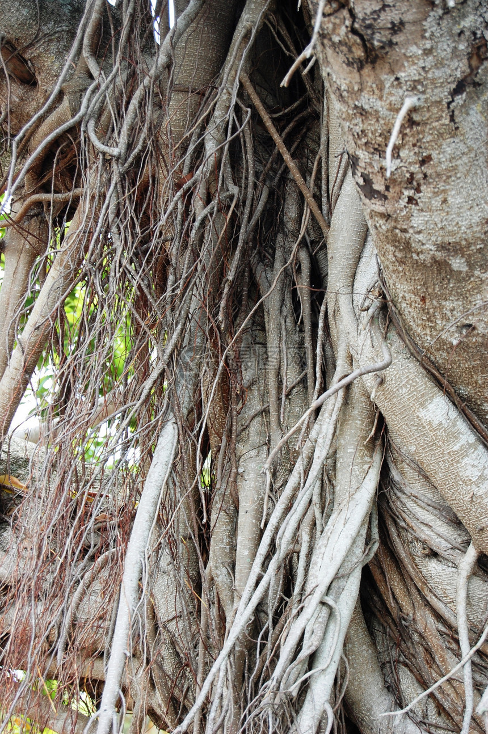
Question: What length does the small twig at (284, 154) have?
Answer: approx. 1.1 ft

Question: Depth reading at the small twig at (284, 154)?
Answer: approx. 5.4 ft

